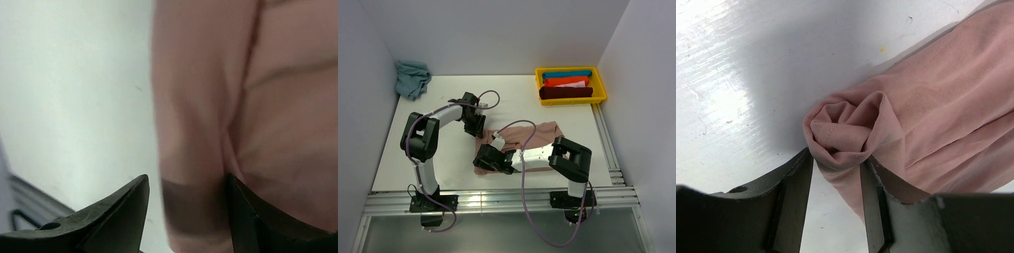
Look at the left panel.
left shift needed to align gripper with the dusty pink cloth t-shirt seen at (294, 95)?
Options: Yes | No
No
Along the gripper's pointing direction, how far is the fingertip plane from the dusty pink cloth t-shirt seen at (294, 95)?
1.2 cm
